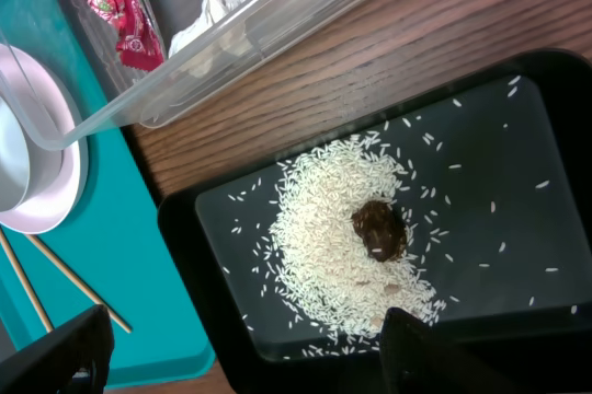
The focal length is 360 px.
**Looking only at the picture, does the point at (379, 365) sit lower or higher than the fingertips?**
lower

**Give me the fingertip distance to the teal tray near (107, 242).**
about 295 millimetres

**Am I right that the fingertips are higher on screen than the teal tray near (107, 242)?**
no

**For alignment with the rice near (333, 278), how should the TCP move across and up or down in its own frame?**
67 millimetres to the right, 99 millimetres down

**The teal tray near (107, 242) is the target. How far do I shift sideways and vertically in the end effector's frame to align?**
139 millimetres to the left, 119 millimetres down

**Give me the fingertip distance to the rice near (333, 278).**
about 191 millimetres

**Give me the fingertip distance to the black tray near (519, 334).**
about 236 millimetres

